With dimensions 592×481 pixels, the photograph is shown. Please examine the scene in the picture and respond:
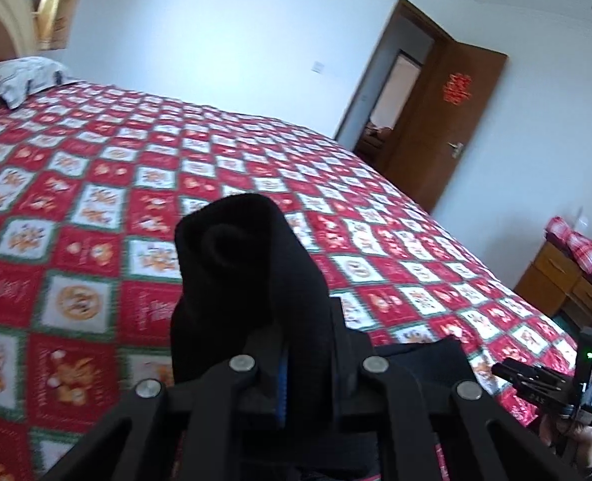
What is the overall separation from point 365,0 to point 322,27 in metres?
0.49

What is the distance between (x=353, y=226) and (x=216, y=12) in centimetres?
203.5

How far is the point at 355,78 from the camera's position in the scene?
2.45 meters

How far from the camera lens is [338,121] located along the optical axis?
266.8 centimetres

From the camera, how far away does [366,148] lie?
459.5 centimetres

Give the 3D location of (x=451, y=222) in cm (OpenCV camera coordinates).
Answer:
(141.7, -15.4, 253.8)

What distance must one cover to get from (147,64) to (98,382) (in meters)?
2.28

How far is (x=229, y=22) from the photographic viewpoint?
1.81 metres

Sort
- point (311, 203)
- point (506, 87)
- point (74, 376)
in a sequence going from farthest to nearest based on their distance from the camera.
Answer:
point (506, 87), point (311, 203), point (74, 376)

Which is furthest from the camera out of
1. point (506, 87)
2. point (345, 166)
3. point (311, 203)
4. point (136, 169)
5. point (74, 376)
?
point (506, 87)

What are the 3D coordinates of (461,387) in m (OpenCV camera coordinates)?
(0.042, 0.039, 0.064)

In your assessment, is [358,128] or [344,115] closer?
[344,115]

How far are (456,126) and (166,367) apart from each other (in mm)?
2950

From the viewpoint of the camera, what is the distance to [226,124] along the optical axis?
3.787 ft

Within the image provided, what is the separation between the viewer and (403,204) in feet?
3.67

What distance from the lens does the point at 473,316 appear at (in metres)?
0.52

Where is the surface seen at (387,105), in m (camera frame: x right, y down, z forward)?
(1.453, -2.158, 4.431)

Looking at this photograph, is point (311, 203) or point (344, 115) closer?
point (311, 203)

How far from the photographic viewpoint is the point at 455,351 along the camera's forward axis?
1.300 ft

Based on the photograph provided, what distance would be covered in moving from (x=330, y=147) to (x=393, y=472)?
4.962 ft

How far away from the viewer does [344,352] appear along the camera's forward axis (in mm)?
83

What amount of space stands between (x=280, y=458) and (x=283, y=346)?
0.04 metres
